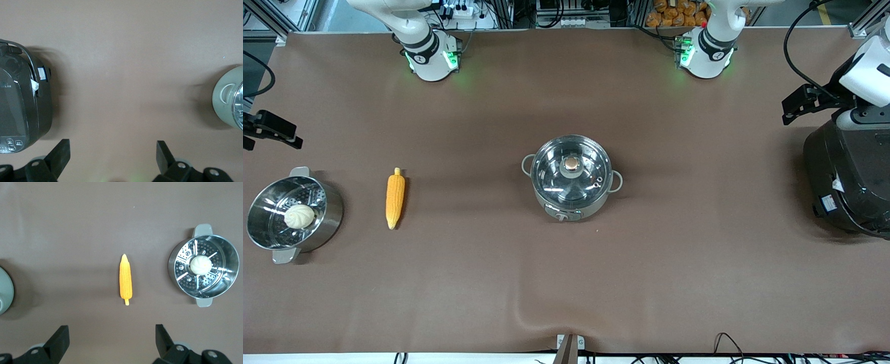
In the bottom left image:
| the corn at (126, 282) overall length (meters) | 0.213 |
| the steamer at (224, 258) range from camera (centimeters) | 57.8 |
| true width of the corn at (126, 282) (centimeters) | 4.8 |
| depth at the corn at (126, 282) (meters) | 0.579 |
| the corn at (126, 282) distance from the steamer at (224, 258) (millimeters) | 401 |
